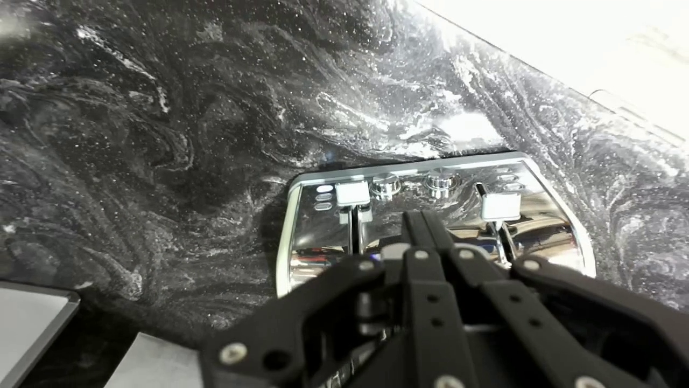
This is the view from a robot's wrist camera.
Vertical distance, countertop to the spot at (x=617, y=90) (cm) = 0
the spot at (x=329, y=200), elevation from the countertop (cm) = 7
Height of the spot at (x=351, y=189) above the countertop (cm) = 6
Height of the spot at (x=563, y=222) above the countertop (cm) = 14
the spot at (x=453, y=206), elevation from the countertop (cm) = 9
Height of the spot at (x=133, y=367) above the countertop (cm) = 7
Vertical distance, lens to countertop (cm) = 41
